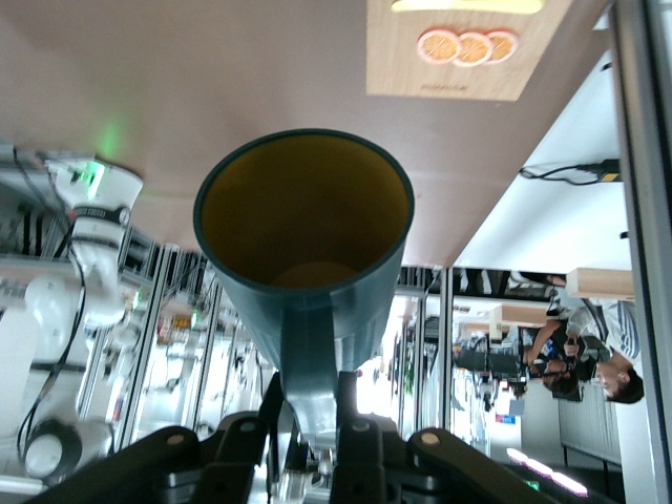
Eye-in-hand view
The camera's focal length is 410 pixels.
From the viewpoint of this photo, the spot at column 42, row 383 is 87.5 cm away.
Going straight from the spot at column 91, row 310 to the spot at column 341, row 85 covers 77.5 cm.
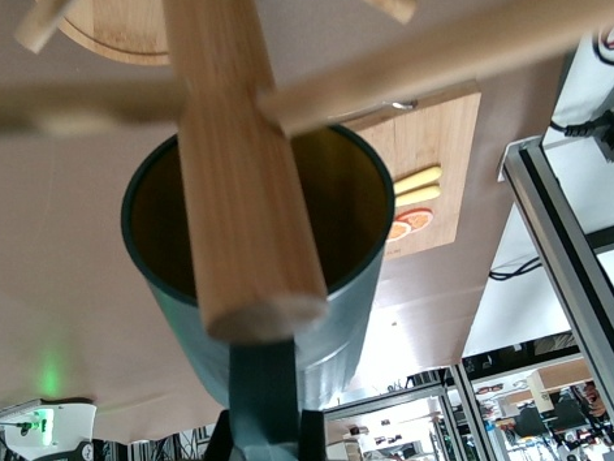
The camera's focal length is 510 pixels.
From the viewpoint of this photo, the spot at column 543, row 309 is 133.4 cm away.
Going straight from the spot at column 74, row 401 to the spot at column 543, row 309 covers 119.9 cm.
